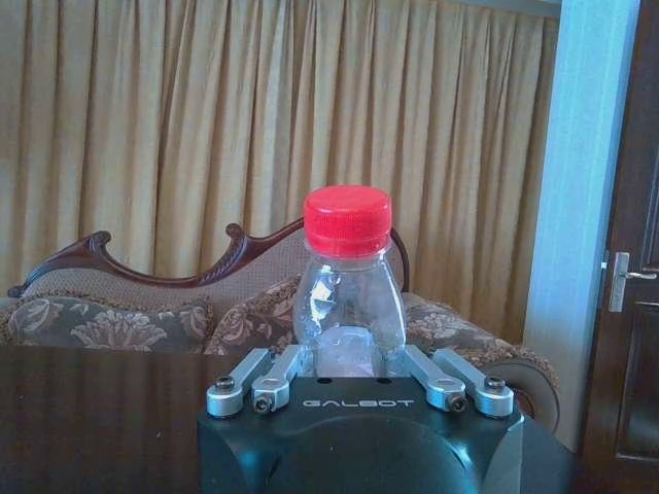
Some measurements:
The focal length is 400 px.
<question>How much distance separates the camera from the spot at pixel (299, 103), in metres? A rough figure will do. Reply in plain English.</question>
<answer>Maybe 2.3 meters.</answer>
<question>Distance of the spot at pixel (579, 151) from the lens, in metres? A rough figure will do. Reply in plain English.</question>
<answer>I'd estimate 1.8 meters.</answer>
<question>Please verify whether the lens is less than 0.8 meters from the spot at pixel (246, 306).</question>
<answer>no</answer>
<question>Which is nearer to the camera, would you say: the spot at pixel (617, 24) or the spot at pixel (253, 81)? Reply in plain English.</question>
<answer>The spot at pixel (617, 24) is nearer.</answer>
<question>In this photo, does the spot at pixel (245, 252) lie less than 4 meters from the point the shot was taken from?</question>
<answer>yes</answer>
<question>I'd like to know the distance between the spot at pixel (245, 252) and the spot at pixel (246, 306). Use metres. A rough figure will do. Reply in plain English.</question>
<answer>approx 0.3 meters</answer>
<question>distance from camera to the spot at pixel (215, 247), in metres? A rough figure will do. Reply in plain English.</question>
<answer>The depth is 2.3 meters.</answer>
